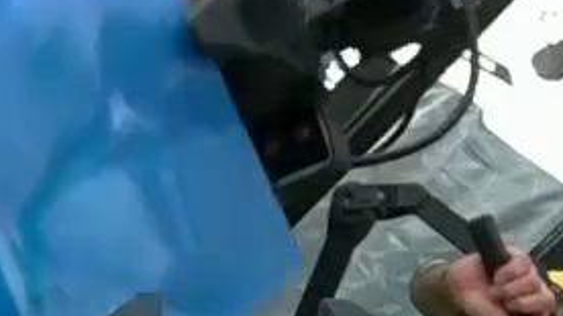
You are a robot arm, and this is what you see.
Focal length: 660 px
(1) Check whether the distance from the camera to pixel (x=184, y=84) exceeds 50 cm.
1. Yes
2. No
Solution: 2
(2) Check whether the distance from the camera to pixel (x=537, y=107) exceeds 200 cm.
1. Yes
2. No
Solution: 1
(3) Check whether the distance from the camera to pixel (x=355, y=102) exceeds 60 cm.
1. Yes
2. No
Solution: 1
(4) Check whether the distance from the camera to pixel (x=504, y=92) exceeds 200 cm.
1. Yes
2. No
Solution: 1
